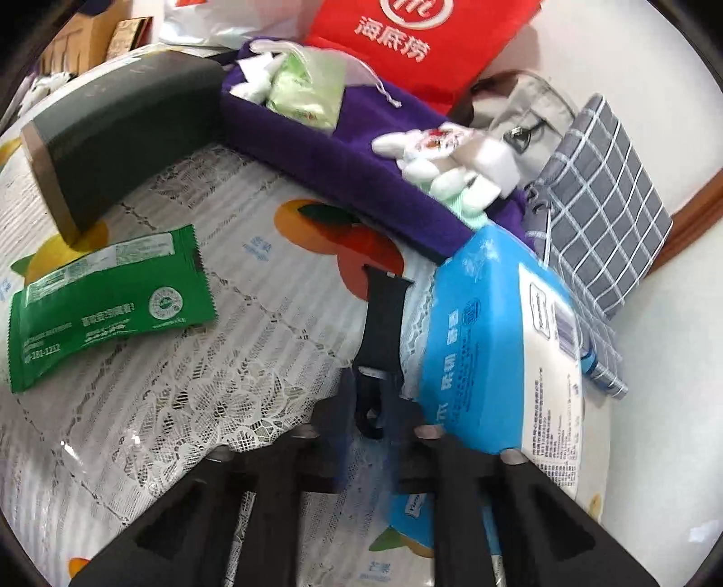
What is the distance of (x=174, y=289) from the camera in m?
0.102

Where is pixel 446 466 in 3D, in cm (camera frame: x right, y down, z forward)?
(2.2, 4.3, 6.5)

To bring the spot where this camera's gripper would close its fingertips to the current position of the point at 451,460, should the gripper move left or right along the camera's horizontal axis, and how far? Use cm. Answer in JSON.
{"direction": "right", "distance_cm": 2.2}

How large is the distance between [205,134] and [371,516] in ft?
0.779

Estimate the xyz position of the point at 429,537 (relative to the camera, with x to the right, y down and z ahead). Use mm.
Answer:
(22, 84, 74)

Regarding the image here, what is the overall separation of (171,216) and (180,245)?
0.025 meters

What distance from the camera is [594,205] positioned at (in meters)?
0.229

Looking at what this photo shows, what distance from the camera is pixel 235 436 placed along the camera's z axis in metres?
0.094

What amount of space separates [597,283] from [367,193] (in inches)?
13.65

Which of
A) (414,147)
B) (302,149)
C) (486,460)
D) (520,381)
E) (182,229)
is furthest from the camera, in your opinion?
(414,147)

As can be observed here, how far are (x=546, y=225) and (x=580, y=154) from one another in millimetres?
105

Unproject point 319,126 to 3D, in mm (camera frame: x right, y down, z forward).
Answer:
(-35, -133, 170)

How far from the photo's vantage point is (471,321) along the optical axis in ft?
0.384

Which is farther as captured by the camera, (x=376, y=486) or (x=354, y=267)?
(x=354, y=267)

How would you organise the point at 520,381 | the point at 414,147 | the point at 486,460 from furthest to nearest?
the point at 414,147
the point at 520,381
the point at 486,460

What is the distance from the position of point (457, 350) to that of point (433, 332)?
1.23 inches

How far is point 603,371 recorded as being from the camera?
0.725 ft

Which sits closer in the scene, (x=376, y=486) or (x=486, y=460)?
(x=486, y=460)

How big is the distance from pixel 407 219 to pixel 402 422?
118mm

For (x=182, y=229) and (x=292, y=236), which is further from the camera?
(x=292, y=236)

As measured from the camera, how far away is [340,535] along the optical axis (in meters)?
0.091

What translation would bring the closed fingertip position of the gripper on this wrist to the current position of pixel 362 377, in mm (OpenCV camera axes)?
(-4, -3, 0)

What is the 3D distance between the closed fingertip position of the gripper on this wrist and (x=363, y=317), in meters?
0.035

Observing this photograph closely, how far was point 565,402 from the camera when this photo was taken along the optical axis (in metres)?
0.104

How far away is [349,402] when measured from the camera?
0.099 meters

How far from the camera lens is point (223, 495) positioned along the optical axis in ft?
0.172

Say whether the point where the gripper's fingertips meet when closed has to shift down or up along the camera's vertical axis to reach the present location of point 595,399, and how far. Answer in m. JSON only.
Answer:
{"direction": "down", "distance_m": 0.074}
